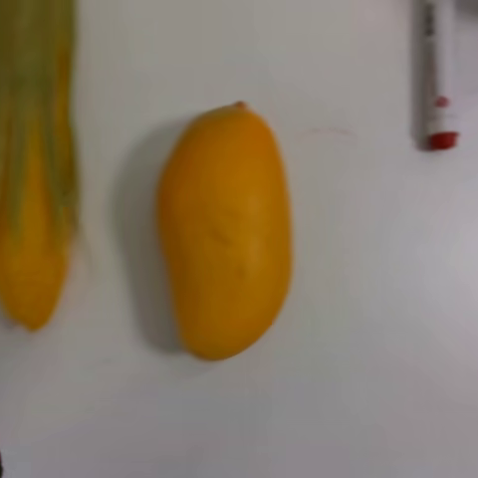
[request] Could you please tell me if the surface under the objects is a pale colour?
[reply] Yes, it's pale.
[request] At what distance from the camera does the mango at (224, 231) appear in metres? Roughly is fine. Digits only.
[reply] 0.25
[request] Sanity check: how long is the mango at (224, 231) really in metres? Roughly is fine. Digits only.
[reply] 0.11
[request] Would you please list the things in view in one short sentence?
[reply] There is a yellow-orange mango, a yellow item with a greenish covering that looks like corn, and a white marker with a red end on a white surface.
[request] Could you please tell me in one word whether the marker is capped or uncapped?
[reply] Capped
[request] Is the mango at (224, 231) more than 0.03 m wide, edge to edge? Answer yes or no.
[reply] Yes
